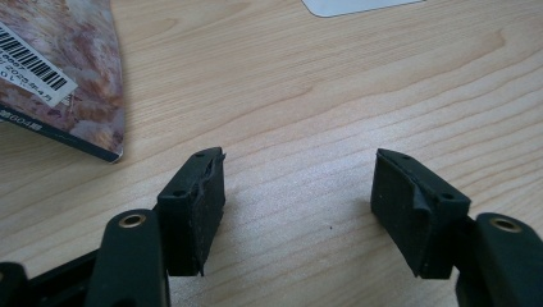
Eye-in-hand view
Q: Which sits in front relative to the camera, point x=409, y=143 or point x=220, y=69?
A: point x=409, y=143
B: point x=220, y=69
A: A
Q: Range to point x=415, y=214?
A: 4.5 centimetres
B: 10.7 centimetres
C: 16.5 centimetres
D: 6.9 centimetres
A: D
Q: So which is further, point x=190, y=184 or point x=315, y=97?
A: point x=315, y=97
B: point x=190, y=184
A: A
Q: Check: point x=515, y=131 nearer than 20 centimetres to camera?
A: No
B: Yes
A: B
Q: Point x=190, y=184 and point x=315, y=97: distance?
A: 21.1 centimetres
B: 8.9 centimetres
C: 5.8 centimetres
D: 13.7 centimetres
A: B
Q: Give me the direct distance from point x=409, y=143 to point x=283, y=279.
A: 20.7 centimetres
B: 8.0 centimetres
C: 12.9 centimetres
A: B
Q: What is the direct line distance between point x=415, y=214 and point x=515, y=131?
A: 5.0 centimetres
B: 10.0 centimetres
A: B
